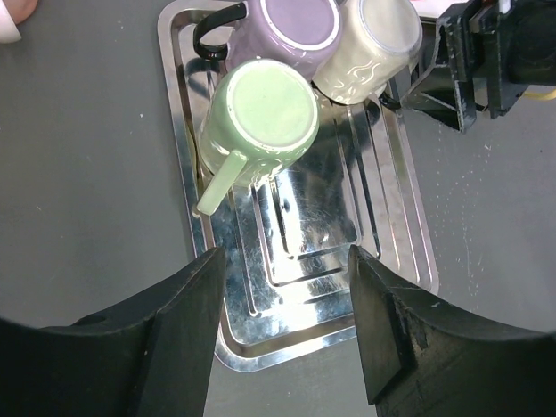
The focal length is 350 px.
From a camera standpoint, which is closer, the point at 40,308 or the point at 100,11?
the point at 40,308

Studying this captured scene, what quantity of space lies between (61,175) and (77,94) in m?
0.070

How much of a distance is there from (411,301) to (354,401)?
310 millimetres

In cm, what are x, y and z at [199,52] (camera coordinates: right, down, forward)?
(-7.2, -14.3, 31.8)

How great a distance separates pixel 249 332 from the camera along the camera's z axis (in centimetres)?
31.5

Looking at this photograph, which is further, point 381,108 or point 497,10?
point 381,108

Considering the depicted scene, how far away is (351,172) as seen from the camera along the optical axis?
1.244 feet

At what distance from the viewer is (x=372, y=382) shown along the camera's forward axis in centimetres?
10.6

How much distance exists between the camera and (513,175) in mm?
473

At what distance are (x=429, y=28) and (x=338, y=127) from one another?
212 millimetres

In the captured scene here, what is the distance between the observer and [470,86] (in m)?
0.274

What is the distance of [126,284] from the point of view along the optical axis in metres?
0.286

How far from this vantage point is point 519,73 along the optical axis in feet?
0.807

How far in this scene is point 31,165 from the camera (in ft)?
0.903

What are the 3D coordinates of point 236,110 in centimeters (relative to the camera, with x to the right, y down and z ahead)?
(-2.9, -6.9, 24.5)

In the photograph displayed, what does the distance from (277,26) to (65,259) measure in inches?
9.72

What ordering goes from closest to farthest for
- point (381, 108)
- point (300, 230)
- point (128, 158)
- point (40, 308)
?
point (40, 308) < point (128, 158) < point (300, 230) < point (381, 108)

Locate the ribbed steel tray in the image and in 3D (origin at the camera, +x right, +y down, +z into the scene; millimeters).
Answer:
[399, 264], at (135, 62, 384)
